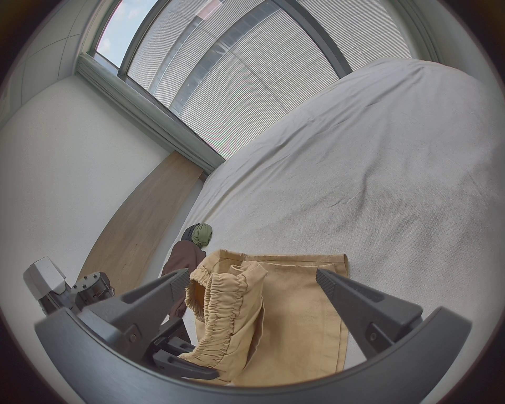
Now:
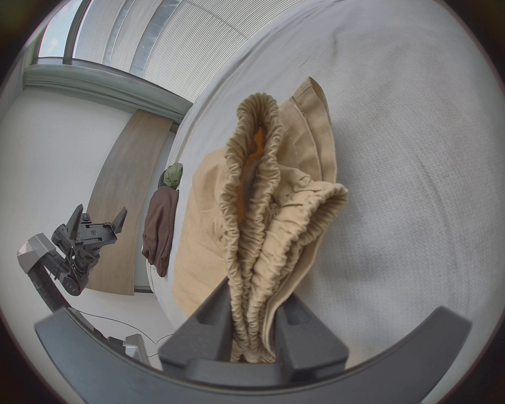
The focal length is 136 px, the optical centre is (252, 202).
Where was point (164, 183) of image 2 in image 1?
[191, 239]
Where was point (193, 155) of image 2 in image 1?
[226, 229]
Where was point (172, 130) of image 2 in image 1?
[201, 178]
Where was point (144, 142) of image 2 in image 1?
[174, 184]
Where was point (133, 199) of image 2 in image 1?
[151, 235]
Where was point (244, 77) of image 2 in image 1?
[283, 179]
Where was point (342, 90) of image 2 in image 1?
[355, 252]
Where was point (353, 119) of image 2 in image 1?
[354, 278]
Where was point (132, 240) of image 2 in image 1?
[141, 272]
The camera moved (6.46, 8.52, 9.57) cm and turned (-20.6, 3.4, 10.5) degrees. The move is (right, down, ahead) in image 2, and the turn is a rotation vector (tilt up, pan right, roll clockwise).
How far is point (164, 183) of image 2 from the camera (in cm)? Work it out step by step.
In image 1: (191, 239)
Lens distortion: too large to triangulate
Depth ≈ 50.5 cm
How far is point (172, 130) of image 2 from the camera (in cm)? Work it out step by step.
In image 1: (201, 178)
Lens distortion: too large to triangulate
Depth ≈ 114.4 cm
